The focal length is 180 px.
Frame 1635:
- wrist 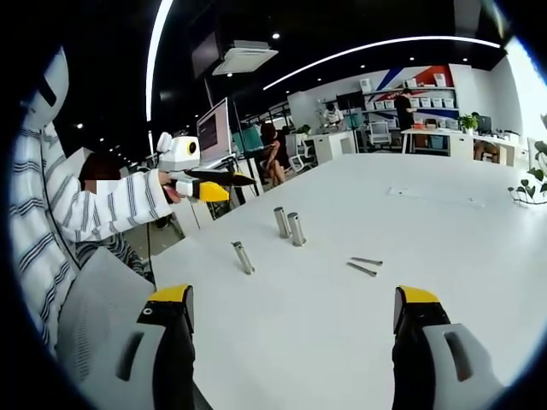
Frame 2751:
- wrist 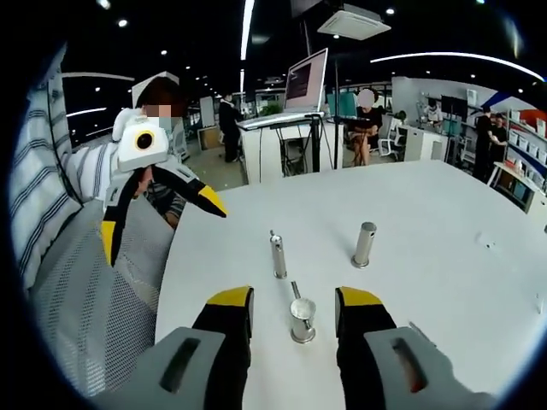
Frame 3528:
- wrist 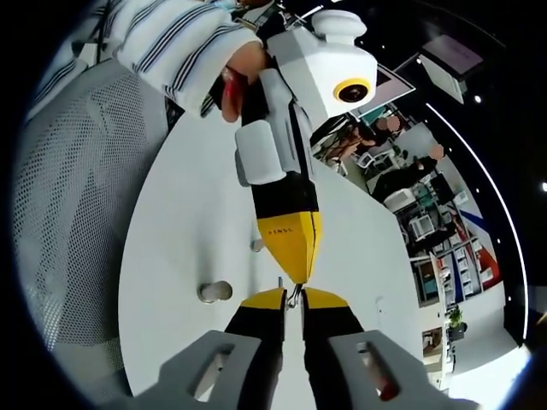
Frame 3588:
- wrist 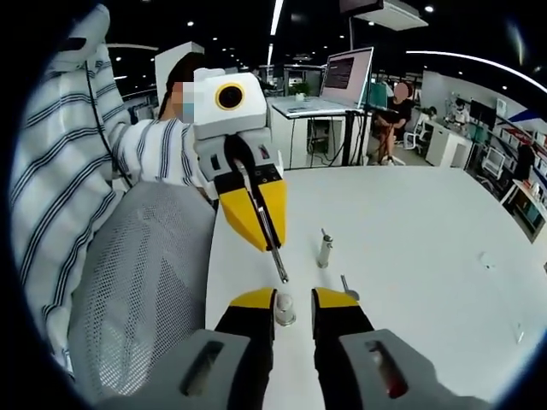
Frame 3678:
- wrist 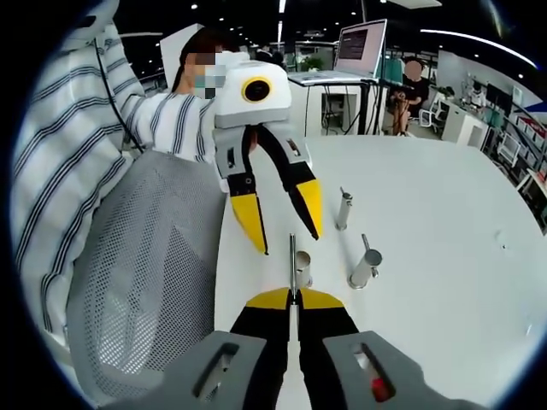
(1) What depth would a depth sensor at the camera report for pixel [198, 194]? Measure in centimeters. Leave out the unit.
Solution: 30.2
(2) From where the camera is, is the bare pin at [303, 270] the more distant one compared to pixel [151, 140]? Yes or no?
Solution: No
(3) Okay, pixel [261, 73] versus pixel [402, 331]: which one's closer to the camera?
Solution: pixel [261, 73]
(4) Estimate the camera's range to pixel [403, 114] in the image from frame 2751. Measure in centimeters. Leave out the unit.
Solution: 295.5
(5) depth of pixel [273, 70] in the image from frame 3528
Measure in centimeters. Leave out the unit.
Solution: 8.1
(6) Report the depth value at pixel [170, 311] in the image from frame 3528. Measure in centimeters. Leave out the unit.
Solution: 15.1
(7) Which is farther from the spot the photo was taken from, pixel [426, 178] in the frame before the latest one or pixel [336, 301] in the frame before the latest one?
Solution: pixel [426, 178] in the frame before the latest one
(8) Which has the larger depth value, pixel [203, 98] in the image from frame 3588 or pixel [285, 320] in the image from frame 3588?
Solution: pixel [285, 320] in the image from frame 3588
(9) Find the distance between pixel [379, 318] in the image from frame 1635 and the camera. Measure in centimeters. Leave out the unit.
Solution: 16.3
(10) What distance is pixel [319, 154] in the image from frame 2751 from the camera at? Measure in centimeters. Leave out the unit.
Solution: 80.1
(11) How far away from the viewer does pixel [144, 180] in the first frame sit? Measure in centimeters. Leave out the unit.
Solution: 27.0
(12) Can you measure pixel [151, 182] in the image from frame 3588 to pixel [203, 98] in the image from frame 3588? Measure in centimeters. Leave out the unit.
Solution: 22.8
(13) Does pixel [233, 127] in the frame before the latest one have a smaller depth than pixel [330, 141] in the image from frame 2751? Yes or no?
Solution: Yes
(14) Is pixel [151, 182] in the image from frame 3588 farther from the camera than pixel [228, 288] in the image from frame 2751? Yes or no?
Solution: Yes
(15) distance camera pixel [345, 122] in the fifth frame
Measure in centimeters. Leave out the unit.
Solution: 211.2
